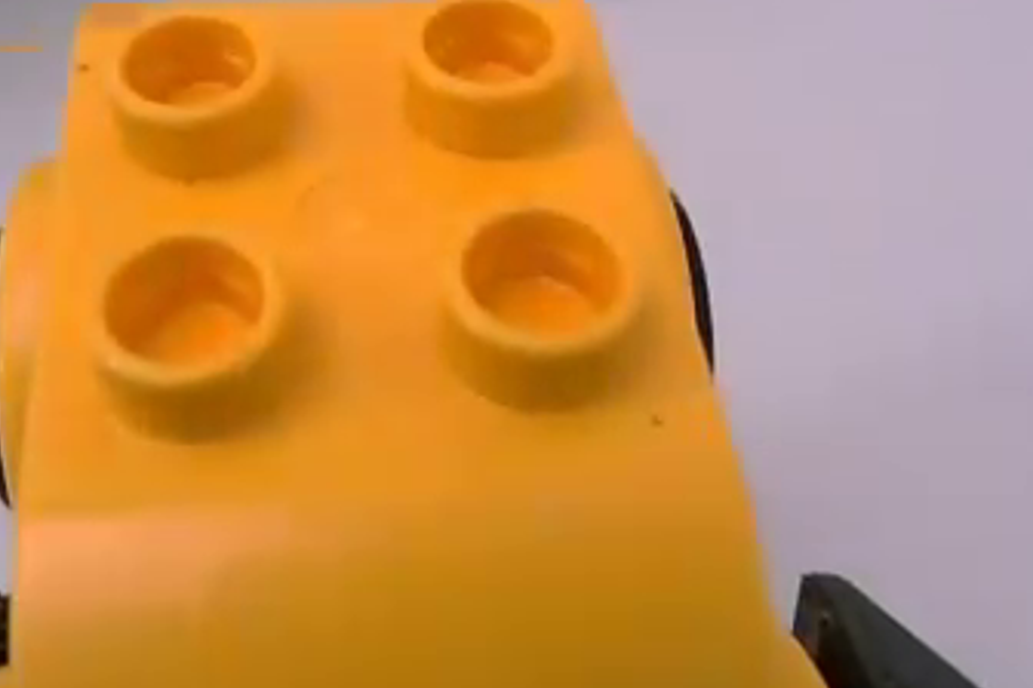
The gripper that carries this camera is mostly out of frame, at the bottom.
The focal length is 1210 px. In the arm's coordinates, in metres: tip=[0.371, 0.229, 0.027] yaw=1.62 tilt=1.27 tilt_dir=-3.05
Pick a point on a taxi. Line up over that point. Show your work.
Taxi: at (388, 477)
Going straight down, the gripper lands at: (400, 655)
Gap right in the picture ≈ 0.006 m
Gap up in the picture ≈ -0.009 m (measured in the arm's xy plane; from this camera angle, the point appears above the landing spot)
Picture right, in the arm's axes = (cos(yaw), sin(yaw)) = (cos(1.62), sin(1.62)) = (-0.049, 0.999)
Picture up, in the arm's axes = (-sin(yaw), cos(yaw)) = (-0.999, -0.049)
Move = gap right · picture right + gap up · picture up = 0.006 · (-0.049, 0.999) + (-0.009) · (-0.999, -0.049) = (0.009, 0.006) m
New position = tip + move = (0.371, 0.229) + (0.009, 0.006) = (0.380, 0.235) m
Distance to move = √(0.009² + 0.006²) = 0.011 m
Lined up to begin with (within 0.02 m)? 0.011 < 0.02, so yes
